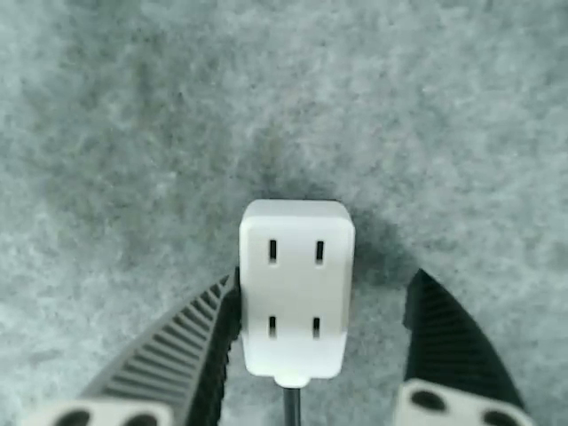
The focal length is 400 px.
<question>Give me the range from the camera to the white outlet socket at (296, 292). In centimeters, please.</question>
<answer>10.4 centimetres.</answer>
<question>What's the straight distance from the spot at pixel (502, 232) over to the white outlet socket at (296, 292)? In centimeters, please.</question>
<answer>6.4 centimetres.</answer>
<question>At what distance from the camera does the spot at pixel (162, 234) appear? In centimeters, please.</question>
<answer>12.7 centimetres.</answer>
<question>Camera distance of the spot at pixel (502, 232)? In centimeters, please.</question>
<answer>11.8 centimetres.</answer>
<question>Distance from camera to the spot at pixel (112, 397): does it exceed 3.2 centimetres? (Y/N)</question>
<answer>Y.</answer>
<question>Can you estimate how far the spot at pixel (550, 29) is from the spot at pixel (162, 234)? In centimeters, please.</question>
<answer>12.1 centimetres.</answer>
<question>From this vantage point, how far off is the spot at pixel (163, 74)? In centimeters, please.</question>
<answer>11.1 centimetres.</answer>
